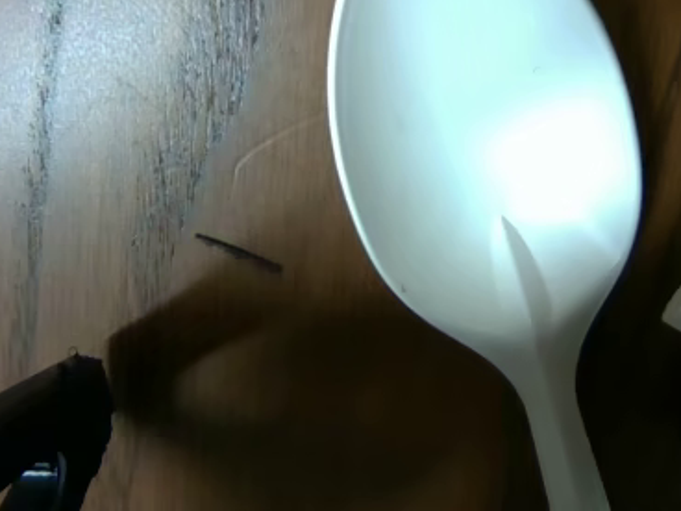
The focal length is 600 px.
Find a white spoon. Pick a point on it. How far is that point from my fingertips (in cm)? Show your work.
Where the fingertips would meet: pixel (381, 392), depth ≈ 9.5 cm
White spoon: pixel (483, 115), depth ≈ 8.3 cm
Ahead = object depth − fingertip depth = 8.3 − 9.5 = -1.2 cm
Right of the fingertips ≈ 1.4 cm
Down from the fingertips ≈ -4.3 cm
Straight-line distance = √(ahead² + right² + down²) = √((-1.2)² + 1.4² + (-4.3)²) = 4.7 cm
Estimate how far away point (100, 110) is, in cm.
8.8
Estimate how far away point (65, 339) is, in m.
0.10
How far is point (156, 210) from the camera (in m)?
0.09
